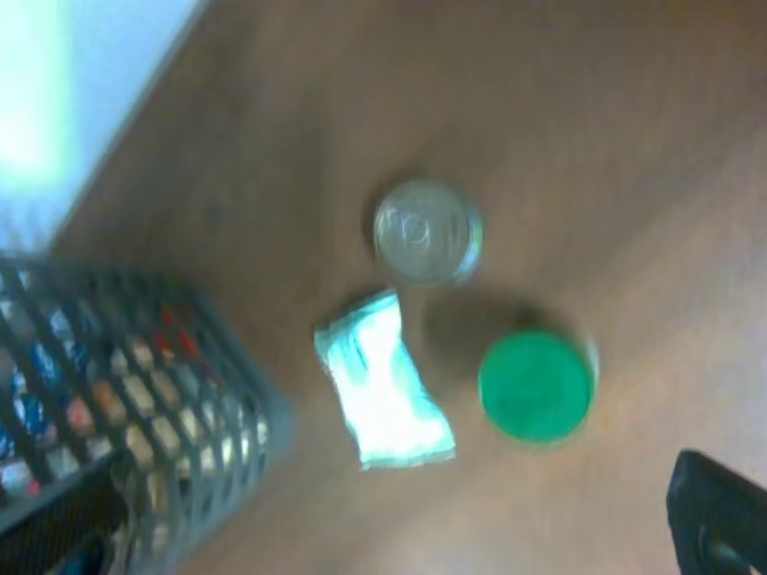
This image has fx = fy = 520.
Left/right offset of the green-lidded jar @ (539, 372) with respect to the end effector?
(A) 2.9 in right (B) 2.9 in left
A

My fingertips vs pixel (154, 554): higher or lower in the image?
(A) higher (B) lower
A

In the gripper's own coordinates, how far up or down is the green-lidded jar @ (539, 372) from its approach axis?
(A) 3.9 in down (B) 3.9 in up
A

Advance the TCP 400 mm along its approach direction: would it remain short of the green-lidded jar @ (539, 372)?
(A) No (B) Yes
A

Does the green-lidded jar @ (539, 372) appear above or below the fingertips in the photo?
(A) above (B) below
A

